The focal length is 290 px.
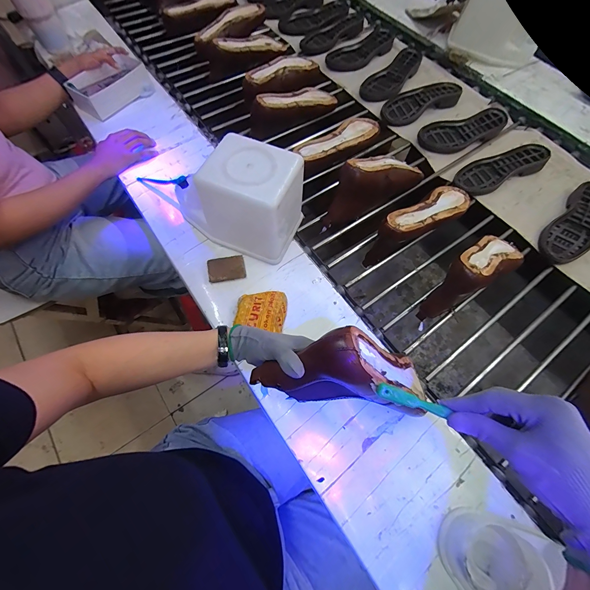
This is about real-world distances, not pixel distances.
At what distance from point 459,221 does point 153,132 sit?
822mm

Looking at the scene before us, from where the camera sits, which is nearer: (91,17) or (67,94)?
(67,94)

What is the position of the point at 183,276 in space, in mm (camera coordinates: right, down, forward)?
(-220, -37, 574)

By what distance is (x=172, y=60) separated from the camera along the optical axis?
94.6 cm

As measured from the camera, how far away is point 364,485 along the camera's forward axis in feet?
1.425

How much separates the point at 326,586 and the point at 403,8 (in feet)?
5.610

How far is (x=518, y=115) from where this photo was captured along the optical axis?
2.848 ft

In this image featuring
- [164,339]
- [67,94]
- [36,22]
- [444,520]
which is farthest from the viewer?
[36,22]

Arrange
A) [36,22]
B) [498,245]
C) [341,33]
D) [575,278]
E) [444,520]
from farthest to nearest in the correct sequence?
[341,33] → [36,22] → [575,278] → [498,245] → [444,520]

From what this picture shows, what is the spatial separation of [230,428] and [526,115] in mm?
1163

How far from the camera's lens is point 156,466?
261 millimetres

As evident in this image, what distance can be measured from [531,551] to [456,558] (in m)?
0.097

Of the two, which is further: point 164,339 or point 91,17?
point 91,17

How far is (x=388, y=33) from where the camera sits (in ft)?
3.186

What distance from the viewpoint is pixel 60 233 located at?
64.3cm

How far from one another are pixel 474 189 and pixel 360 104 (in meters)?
0.414

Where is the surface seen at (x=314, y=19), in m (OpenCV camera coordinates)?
(0.067, -0.967, 1.021)

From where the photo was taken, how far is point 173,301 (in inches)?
42.60

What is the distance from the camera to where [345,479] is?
43.6 centimetres

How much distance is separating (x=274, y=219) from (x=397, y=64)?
84.1 centimetres

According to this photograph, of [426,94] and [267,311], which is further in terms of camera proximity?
[426,94]

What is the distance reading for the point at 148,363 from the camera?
358mm

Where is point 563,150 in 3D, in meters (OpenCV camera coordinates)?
(0.755, -0.407, 0.819)
